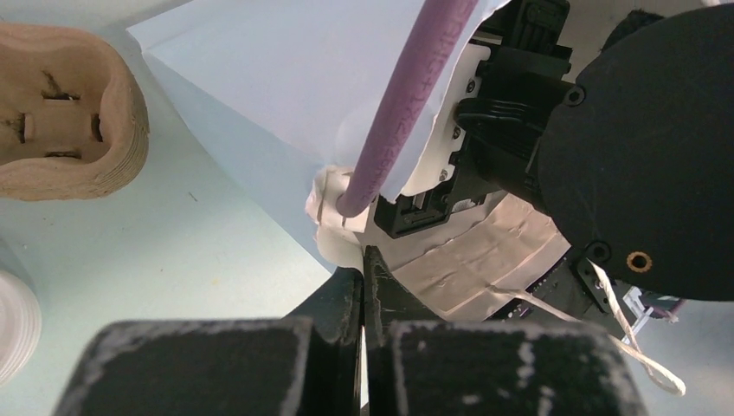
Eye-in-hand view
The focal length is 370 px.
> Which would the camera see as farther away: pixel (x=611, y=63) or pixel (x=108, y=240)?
pixel (x=108, y=240)
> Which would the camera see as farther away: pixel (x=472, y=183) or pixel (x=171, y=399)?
pixel (x=472, y=183)
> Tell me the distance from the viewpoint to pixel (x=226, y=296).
about 312 mm
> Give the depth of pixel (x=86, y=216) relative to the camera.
about 291 mm
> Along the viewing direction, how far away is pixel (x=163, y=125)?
about 320 mm
